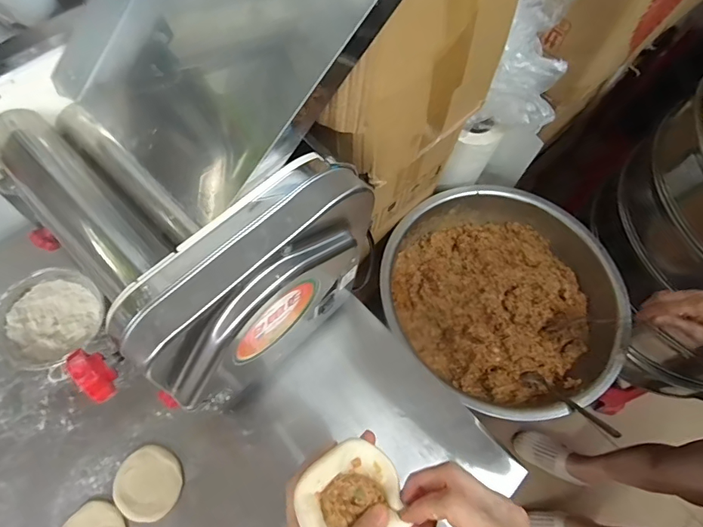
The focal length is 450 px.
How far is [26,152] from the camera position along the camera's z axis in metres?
0.412

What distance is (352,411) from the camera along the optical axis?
2.173 feet

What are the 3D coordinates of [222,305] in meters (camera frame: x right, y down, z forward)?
(-0.099, 0.032, 0.342)

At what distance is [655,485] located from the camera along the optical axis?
3.564 feet

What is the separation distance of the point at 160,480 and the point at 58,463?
0.472 feet

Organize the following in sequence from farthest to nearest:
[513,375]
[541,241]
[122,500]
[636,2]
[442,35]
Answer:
[541,241] > [513,375] > [636,2] > [122,500] > [442,35]

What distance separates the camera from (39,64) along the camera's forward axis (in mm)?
420

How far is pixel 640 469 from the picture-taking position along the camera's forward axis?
113.6 cm

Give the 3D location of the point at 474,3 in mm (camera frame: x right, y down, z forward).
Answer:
(125, -265, 467)

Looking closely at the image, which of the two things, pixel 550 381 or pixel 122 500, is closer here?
pixel 122 500

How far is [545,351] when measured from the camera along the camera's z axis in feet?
2.688

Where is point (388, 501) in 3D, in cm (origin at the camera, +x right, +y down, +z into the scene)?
(2.8, 18.0, 34.2)

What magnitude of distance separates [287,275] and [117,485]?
43.1 cm

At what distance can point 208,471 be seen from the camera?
603 millimetres

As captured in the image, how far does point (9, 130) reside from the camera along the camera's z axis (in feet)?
1.372

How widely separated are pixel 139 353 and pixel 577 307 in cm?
79.8

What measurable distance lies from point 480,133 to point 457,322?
1.128 feet

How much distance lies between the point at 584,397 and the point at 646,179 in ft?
1.367

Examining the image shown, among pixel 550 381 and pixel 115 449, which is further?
pixel 550 381

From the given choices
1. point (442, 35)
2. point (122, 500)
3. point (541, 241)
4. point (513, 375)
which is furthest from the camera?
point (541, 241)

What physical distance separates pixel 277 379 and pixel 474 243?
0.482m

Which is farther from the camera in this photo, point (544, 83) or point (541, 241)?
point (541, 241)

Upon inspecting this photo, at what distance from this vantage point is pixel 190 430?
61.1 cm
